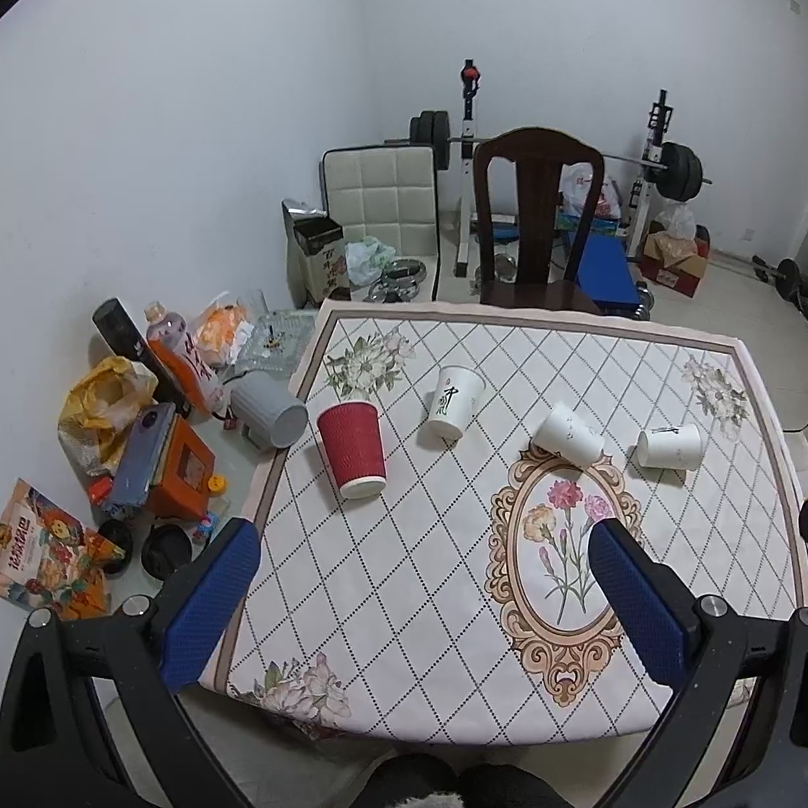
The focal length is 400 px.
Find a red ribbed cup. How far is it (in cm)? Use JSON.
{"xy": [352, 451], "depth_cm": 49.6}
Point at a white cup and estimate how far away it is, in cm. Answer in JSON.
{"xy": [568, 436], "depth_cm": 50.2}
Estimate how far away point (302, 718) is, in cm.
34.8
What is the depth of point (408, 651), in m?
0.401
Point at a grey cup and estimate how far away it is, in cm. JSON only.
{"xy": [269, 412], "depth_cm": 53.0}
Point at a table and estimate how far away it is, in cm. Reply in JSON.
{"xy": [393, 613], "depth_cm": 43.1}
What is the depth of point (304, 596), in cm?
44.6
